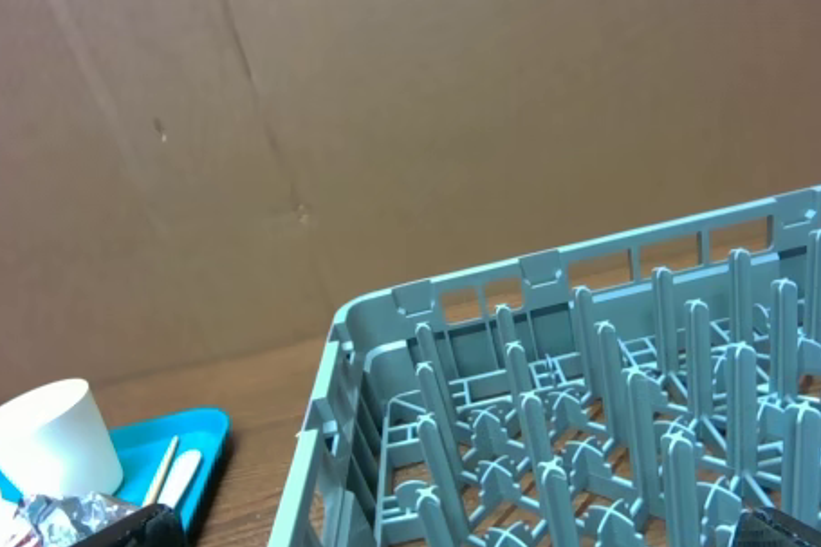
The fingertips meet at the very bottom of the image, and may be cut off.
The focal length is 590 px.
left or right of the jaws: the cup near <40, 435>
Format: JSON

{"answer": "left"}

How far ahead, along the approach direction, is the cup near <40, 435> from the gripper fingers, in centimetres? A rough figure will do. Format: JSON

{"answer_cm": 25}

